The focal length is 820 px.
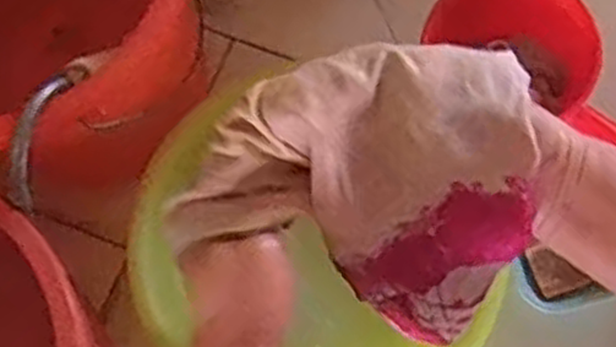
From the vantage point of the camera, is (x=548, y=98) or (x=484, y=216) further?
(x=548, y=98)

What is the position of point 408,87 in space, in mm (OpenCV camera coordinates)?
(48, -41, 387)

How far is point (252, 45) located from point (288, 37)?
42 millimetres

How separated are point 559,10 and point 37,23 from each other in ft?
1.762

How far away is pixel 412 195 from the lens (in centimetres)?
39.1

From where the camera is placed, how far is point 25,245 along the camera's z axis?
2.214 ft

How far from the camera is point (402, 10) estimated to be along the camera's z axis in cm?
92.0

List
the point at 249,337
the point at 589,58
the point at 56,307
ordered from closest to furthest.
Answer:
the point at 249,337 → the point at 56,307 → the point at 589,58

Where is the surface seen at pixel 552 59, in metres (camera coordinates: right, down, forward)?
(0.252, -0.118, 0.830)

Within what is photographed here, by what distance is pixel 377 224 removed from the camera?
39.8 centimetres

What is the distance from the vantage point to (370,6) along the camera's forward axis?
930 mm

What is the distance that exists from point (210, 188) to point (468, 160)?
12.3cm

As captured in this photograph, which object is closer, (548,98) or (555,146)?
(555,146)

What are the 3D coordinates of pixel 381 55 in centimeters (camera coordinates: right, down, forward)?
(3.5, -5.7, 39.3)

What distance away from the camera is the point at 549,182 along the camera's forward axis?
0.406 m

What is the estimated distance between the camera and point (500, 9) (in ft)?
2.720

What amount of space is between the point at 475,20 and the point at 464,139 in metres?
0.489

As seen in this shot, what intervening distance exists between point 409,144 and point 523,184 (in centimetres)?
6.0

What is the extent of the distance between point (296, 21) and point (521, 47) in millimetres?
262

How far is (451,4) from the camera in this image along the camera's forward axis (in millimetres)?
833

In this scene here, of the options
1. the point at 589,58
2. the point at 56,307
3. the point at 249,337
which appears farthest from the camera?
the point at 589,58

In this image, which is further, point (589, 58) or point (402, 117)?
point (589, 58)

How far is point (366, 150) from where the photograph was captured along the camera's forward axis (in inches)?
15.06
